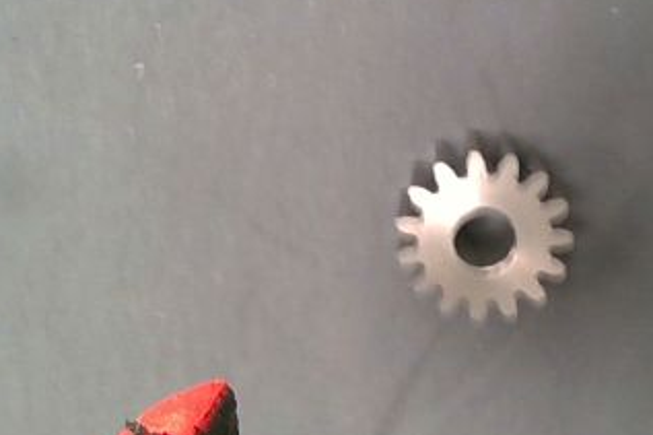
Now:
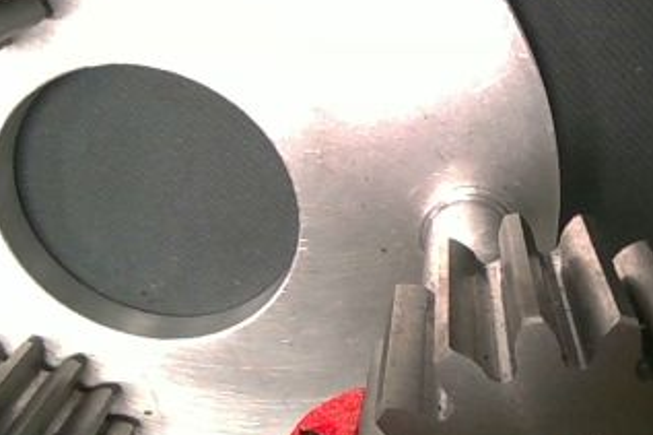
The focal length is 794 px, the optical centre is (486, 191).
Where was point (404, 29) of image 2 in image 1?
out of view
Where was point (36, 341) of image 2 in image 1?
out of view
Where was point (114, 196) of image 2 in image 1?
out of view
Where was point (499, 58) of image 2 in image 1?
out of view
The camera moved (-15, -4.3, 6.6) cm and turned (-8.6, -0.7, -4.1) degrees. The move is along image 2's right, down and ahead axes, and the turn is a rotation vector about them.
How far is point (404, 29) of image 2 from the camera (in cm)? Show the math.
Match in image 1: out of view, so can't triangulate
Depth by eye ≈ 12.1 cm
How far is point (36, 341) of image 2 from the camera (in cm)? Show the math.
Match in image 1: out of view, so can't triangulate
Depth by eye ≈ 14.1 cm
